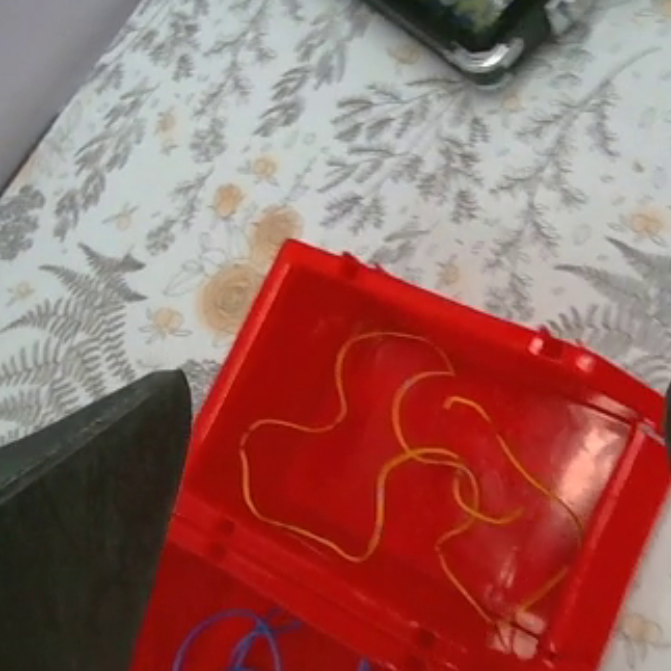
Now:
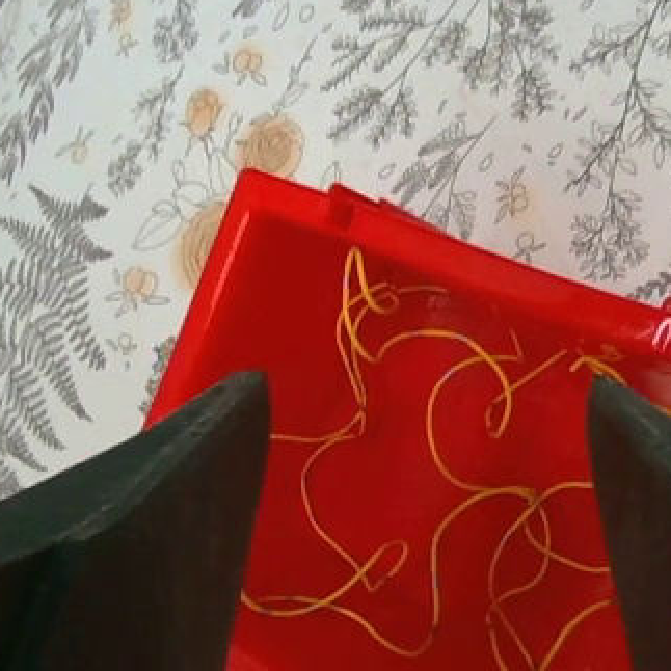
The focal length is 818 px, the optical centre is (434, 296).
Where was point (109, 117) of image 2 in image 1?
[150, 197]
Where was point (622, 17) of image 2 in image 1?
[525, 163]
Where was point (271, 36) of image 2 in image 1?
[282, 151]
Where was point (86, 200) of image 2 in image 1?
[127, 257]
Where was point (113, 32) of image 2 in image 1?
[158, 136]
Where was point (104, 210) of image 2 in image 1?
[142, 265]
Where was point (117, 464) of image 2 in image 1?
on the gripper
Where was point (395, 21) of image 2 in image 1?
[374, 150]
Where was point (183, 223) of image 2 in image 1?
[206, 278]
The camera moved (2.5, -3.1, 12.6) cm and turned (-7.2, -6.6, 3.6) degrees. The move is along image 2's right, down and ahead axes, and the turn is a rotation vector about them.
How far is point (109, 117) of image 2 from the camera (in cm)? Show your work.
Same point in image 1: (150, 197)
Lens distortion: small
Without the rotation = (150, 197) rotated by (7.2, 6.6, -3.6) degrees = (238, 111)
Disparity in x = 238 - 109 = 129 px
Pixels from centre = 238 - 434 = -196 px
Depth = (focal length * move right - pixels from centre * move ahead) / disparity = (818 * 2.5 - (-196) * 12.6) / 129 = (2045 - (-2469.6)) / 129 = 4514.6 / 129 = 35.0 cm
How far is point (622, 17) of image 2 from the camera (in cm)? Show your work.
Same point in image 1: (525, 163)
Lens distortion: small
Without the rotation = (525, 163) rotated by (7.2, 6.6, -3.6) degrees = (614, 42)
Disparity in y = 42 - 17 = 25 px
Pixels from centre = 42 - 296 = -254 px
Depth = (focal length * move down - pixels from centre * move ahead) / disparity = (818 * (-3.1) - (-254) * 12.6) / 25 = (-2535.8 - (-3200.4)) / 25 = 664.6 / 25 = 26.6 cm
